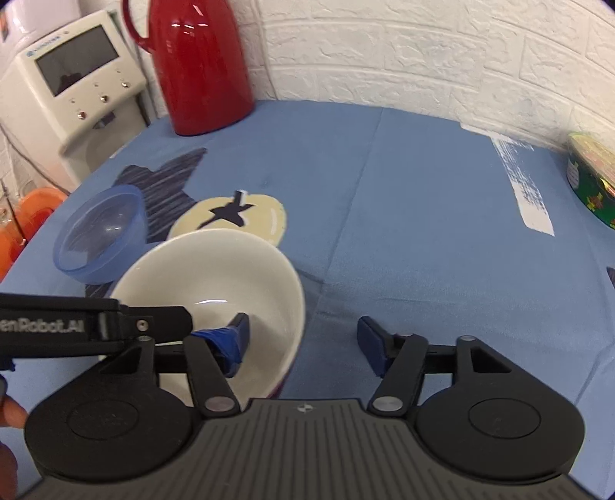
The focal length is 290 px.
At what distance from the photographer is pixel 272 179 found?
27.0 cm

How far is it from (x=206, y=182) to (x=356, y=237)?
170 millimetres

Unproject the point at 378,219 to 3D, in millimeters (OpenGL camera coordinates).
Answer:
(56, 26, -224)

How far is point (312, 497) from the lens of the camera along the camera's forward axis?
0.03m

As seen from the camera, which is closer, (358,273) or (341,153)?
(358,273)

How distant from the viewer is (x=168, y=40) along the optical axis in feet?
0.89

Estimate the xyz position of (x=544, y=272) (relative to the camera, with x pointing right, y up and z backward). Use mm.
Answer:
(191, -17, -172)

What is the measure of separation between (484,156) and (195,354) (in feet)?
1.13

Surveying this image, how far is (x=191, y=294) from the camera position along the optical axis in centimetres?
15.1

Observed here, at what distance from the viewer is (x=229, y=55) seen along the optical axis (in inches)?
12.30

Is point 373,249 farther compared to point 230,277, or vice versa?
point 373,249

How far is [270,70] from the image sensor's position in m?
0.39

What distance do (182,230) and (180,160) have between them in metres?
0.14

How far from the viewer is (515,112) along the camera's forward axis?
0.29 metres

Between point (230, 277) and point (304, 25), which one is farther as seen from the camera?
point (304, 25)

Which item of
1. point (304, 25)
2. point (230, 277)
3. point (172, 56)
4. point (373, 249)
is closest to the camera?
point (230, 277)

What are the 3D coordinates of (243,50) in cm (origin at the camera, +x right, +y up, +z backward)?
(-10.2, 31.9, -36.6)

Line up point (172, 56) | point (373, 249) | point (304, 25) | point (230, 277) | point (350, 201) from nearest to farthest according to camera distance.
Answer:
point (230, 277) < point (373, 249) < point (350, 201) < point (172, 56) < point (304, 25)

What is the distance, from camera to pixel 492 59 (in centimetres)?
25.0

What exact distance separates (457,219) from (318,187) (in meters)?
0.13

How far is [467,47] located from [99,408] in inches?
17.44

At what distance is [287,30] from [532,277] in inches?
16.69

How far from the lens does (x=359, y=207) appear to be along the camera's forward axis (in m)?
0.23
